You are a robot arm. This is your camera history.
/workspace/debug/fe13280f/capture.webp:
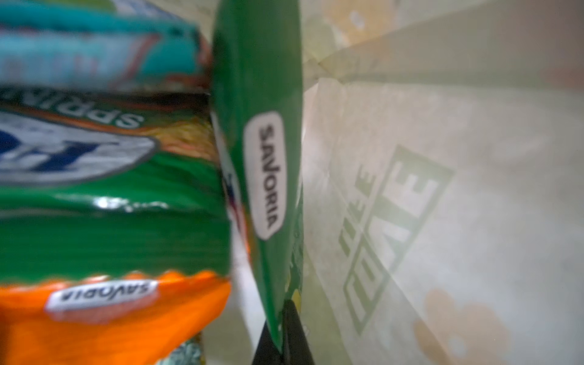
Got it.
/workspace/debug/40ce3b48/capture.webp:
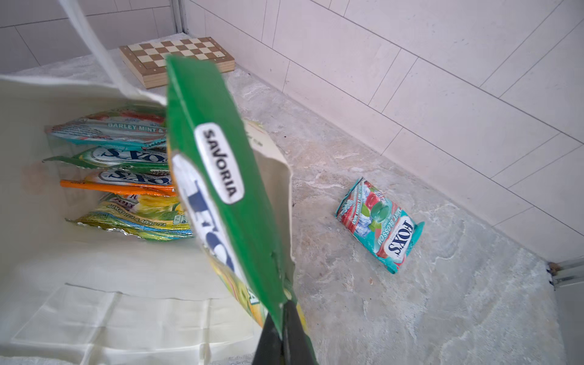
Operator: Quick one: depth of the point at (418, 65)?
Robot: approximately 16.4 in
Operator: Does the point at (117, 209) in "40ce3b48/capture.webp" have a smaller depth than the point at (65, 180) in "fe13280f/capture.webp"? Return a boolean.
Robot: false
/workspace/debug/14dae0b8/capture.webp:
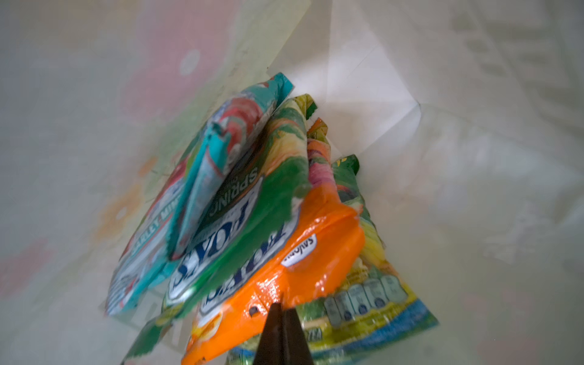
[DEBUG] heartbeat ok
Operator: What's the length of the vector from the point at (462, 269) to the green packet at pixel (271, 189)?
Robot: approximately 5.5 in
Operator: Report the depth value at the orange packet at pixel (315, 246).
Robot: approximately 3.3 in
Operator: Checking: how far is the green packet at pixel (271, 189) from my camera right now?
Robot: approximately 3.6 in
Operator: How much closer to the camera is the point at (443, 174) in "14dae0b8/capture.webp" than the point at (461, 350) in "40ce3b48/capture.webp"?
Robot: 6.3 in
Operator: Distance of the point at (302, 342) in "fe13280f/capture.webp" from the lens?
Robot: approximately 2.7 in
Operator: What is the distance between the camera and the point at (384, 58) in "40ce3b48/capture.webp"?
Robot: approximately 17.3 in
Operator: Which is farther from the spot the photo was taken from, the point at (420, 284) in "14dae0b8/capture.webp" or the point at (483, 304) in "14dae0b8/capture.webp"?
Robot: the point at (420, 284) in "14dae0b8/capture.webp"
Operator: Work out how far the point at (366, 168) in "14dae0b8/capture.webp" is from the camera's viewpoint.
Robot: approximately 7.4 in
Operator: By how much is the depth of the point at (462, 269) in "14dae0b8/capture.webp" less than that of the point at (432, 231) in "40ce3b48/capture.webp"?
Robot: 11.7 in
